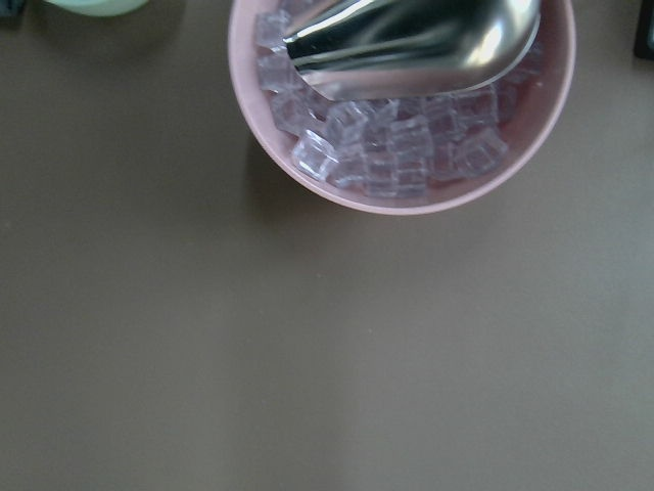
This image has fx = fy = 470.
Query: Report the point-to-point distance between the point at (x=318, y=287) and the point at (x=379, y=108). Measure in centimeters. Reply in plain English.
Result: Approximately 13.9cm.
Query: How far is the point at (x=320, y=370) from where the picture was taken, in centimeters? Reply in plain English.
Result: Depth: 36.2cm.
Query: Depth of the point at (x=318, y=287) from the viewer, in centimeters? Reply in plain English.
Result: I'd say 36.3cm.
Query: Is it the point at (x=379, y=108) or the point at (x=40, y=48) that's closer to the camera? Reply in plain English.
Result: The point at (x=379, y=108).
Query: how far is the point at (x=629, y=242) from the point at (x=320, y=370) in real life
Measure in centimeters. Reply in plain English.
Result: Somewhere around 24.8cm.
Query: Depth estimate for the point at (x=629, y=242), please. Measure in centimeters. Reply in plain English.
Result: Estimated at 34.5cm.
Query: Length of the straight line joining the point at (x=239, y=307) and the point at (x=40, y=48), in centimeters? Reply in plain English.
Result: My estimate is 26.5cm.
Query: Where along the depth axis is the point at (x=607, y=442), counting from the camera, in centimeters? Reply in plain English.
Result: Maybe 34.6cm.
